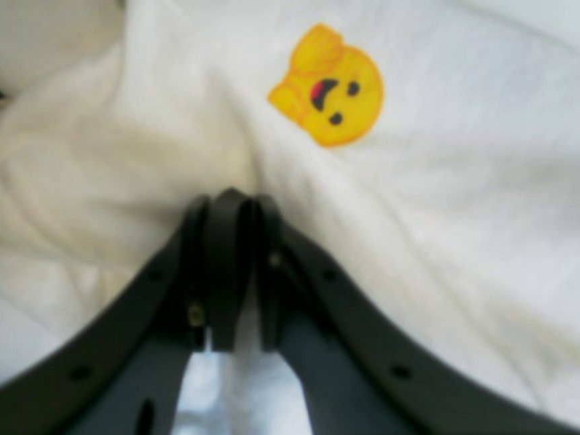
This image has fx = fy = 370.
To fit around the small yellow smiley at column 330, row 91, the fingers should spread 3.4 cm.
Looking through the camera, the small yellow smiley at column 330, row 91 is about 12.0 cm away.
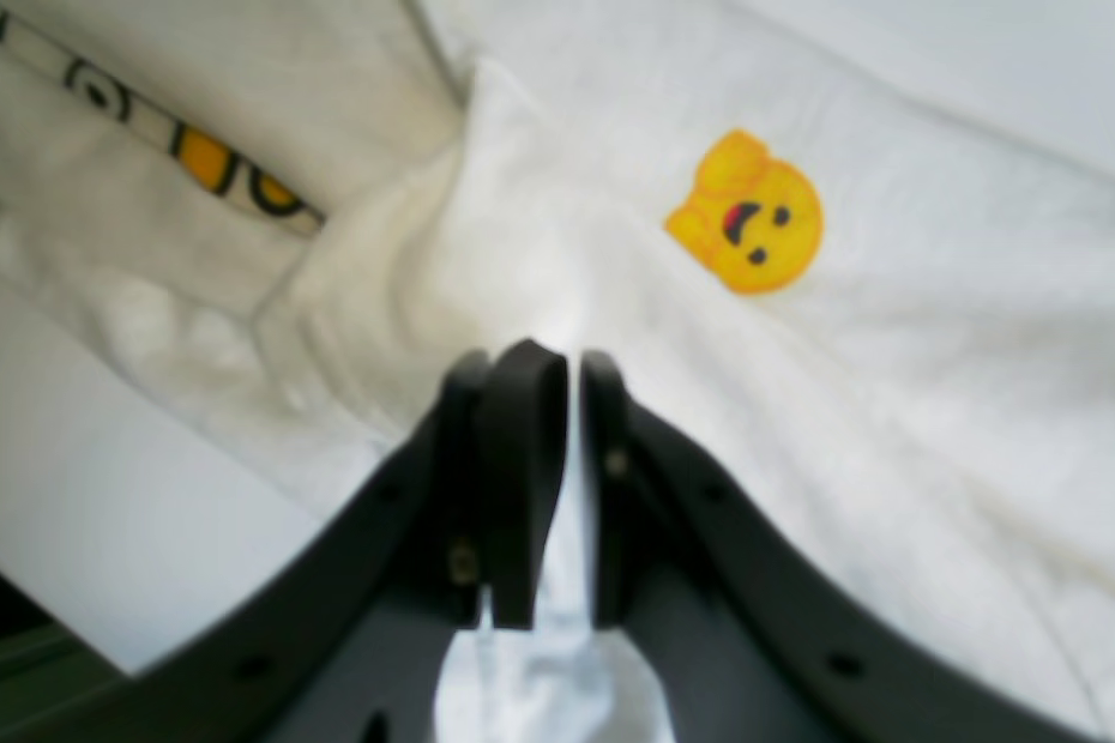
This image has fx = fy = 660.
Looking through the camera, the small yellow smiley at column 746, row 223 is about 15.6 cm away.
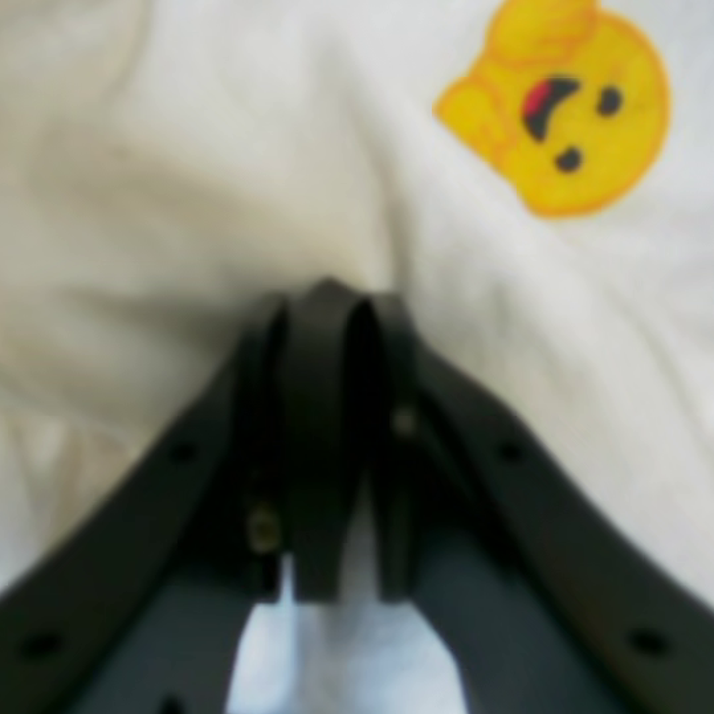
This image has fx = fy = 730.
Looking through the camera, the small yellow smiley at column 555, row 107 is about 11.8 cm away.
